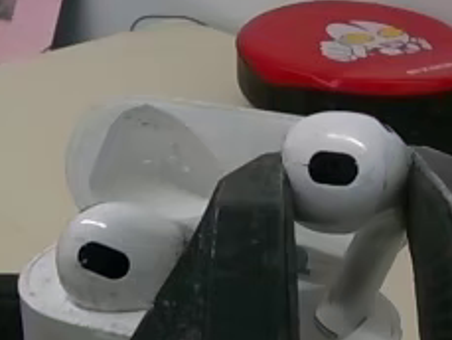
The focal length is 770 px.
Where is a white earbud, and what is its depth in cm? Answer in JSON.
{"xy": [119, 252], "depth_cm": 10.6}
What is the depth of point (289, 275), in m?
0.070
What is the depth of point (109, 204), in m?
0.110
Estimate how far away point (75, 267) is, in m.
0.107
